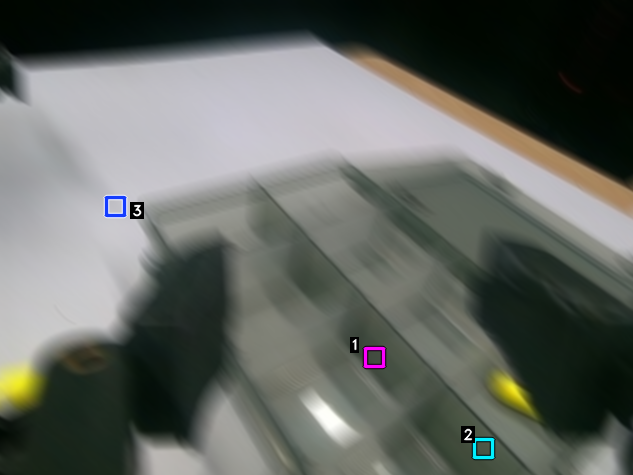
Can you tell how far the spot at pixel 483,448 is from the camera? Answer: Estimated at 15.3 cm.
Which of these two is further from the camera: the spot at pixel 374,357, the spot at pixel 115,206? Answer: The spot at pixel 115,206 sits farther back.
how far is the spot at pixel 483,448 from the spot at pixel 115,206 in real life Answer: Best guess: 24.9 cm.
